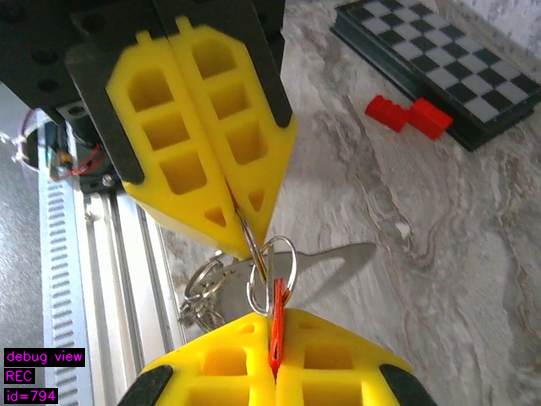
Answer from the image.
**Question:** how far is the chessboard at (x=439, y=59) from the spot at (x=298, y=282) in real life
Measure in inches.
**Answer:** 17.9

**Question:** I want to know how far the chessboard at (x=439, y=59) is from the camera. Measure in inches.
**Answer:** 21.8

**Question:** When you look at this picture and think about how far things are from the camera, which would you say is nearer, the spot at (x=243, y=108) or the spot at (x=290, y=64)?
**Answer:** spot at (x=243, y=108)

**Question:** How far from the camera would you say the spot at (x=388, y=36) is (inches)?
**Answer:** 22.7

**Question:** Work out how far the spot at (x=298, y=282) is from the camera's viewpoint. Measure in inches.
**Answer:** 14.9

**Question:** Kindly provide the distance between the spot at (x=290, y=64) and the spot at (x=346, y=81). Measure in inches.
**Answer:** 4.0

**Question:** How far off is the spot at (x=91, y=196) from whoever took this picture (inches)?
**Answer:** 16.2

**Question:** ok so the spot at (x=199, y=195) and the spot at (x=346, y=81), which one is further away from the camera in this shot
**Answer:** spot at (x=346, y=81)

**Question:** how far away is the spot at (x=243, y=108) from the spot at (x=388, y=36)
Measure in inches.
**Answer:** 23.1

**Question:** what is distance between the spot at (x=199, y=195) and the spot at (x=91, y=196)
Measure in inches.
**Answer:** 15.1

